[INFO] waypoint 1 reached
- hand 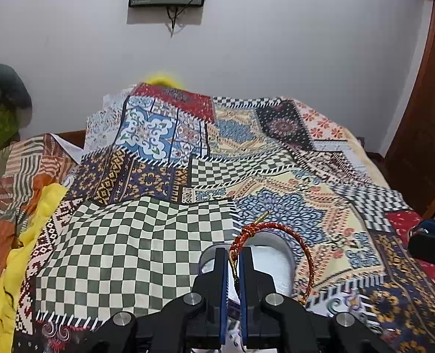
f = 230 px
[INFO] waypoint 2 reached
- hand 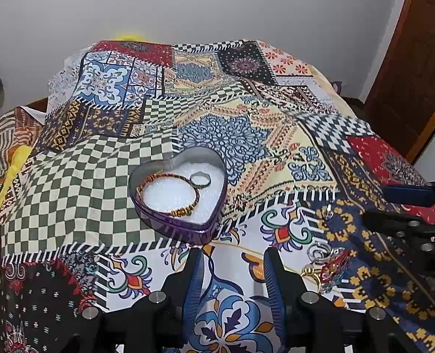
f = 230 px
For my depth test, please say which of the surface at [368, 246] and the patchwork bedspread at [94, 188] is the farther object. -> The patchwork bedspread at [94, 188].
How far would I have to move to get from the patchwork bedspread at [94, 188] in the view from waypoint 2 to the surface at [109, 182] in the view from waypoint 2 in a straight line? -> 2.1 cm.
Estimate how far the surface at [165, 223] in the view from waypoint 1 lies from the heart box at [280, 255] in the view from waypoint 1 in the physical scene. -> 15.0 cm.
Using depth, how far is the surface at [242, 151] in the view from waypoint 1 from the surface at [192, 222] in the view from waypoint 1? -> 28.4 cm.
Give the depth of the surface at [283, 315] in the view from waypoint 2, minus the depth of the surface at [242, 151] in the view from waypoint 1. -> -46.0 cm.
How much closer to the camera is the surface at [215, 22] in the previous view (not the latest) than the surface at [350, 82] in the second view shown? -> 65.2 cm.
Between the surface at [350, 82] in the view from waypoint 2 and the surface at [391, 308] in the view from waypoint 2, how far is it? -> 219.0 cm.
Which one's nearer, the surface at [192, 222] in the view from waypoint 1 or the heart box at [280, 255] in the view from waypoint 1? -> The heart box at [280, 255] in the view from waypoint 1.
